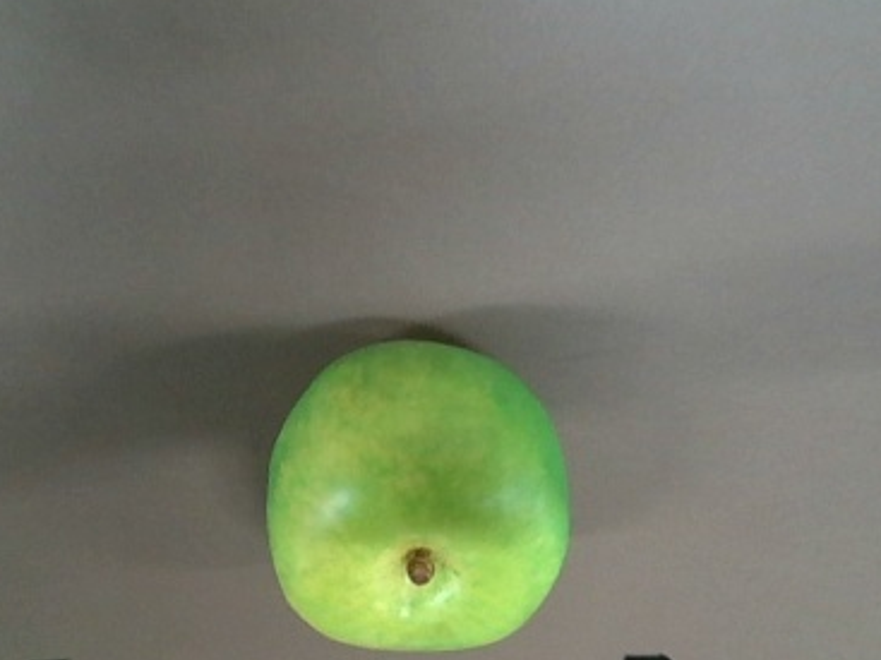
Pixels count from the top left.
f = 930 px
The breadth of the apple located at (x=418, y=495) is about 76 mm.
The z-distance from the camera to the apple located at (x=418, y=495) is 217 mm.
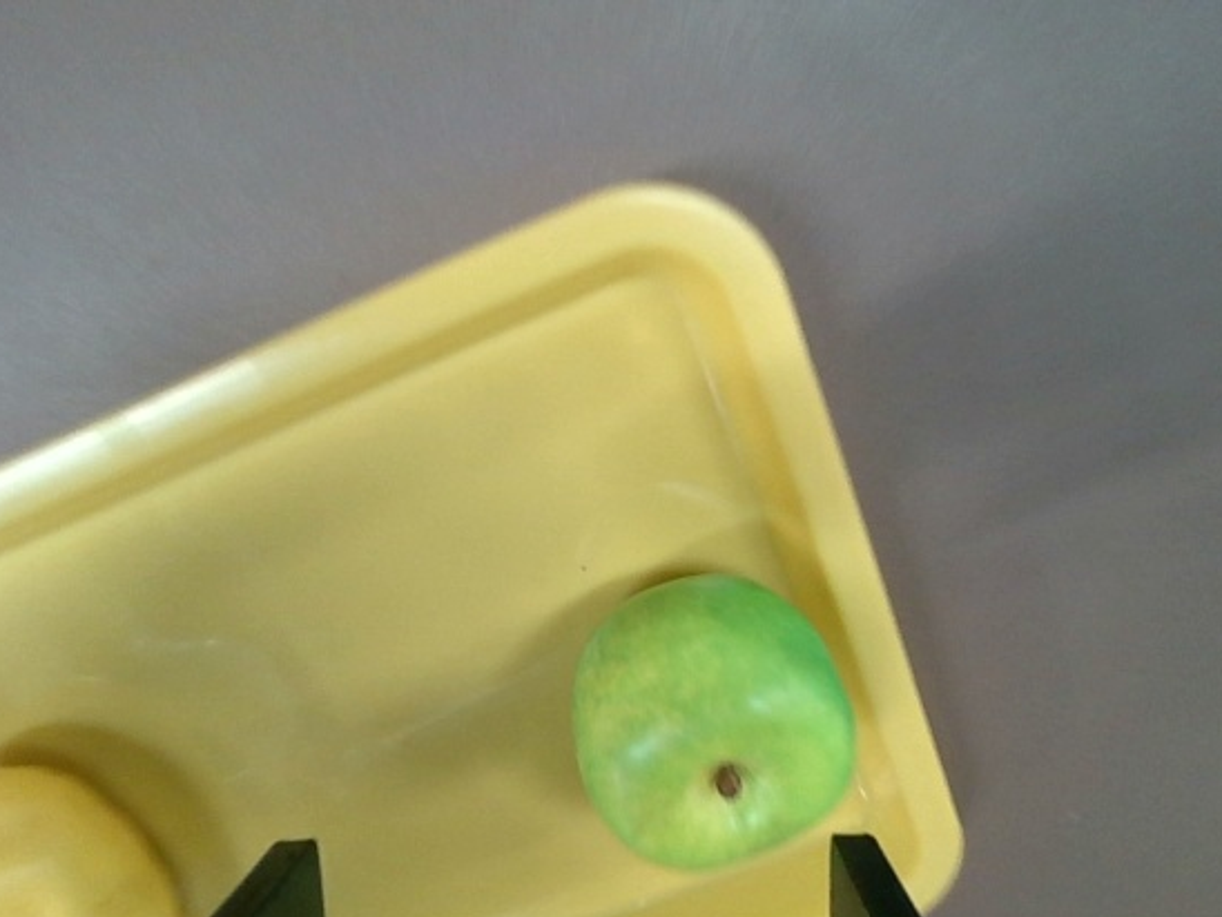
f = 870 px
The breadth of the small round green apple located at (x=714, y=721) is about 75 mm.
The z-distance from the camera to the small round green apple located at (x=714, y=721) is 222 mm.
